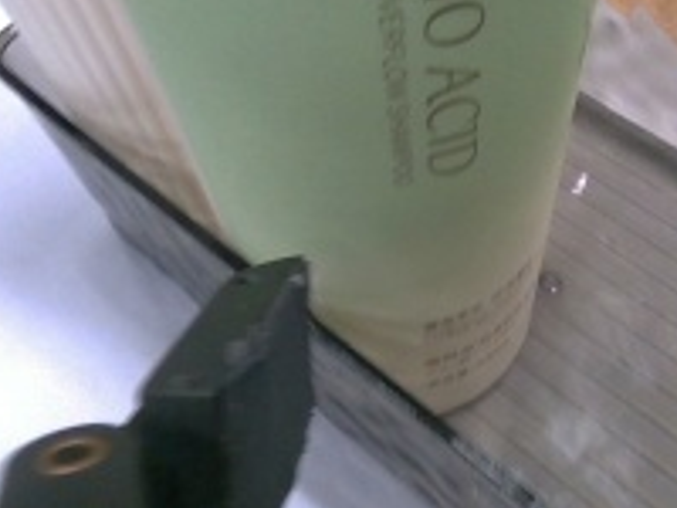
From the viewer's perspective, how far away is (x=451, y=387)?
0.616 ft

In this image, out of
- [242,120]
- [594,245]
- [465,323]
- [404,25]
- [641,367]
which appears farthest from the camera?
[594,245]

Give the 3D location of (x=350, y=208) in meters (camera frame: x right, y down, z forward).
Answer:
(0.002, -0.007, 0.118)

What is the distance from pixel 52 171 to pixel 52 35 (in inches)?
4.85

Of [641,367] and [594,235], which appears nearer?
[641,367]

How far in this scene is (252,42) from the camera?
9.4cm

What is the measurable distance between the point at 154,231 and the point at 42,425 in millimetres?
73

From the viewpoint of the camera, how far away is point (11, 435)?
0.225 m

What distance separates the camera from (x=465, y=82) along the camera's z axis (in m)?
0.096

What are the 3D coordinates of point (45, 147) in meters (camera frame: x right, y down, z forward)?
(-0.104, -0.038, 0.284)

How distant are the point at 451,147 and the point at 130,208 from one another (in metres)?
0.113

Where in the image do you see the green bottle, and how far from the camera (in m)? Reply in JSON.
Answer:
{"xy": [380, 66], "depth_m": 0.092}

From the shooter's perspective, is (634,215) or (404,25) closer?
(404,25)

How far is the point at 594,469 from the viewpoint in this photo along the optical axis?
19.3 cm

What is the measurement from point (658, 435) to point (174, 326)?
14.8cm

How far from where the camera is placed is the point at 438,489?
6.61 inches

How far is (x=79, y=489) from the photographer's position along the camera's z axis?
2.51 inches

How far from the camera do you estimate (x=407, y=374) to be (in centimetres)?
17.0
